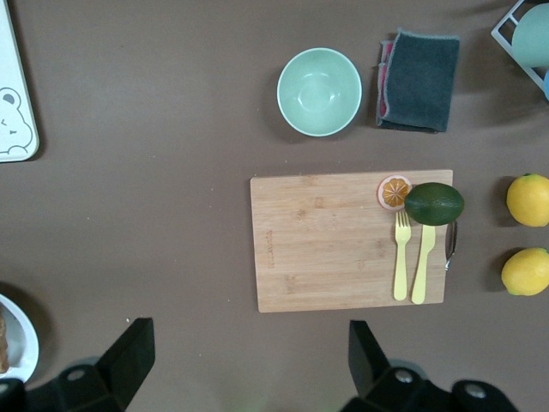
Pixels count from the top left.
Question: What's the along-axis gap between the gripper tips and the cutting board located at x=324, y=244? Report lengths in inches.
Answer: 15.4 in

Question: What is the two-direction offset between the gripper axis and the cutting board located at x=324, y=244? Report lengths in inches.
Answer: Right: 3.8 in, then down: 1.9 in

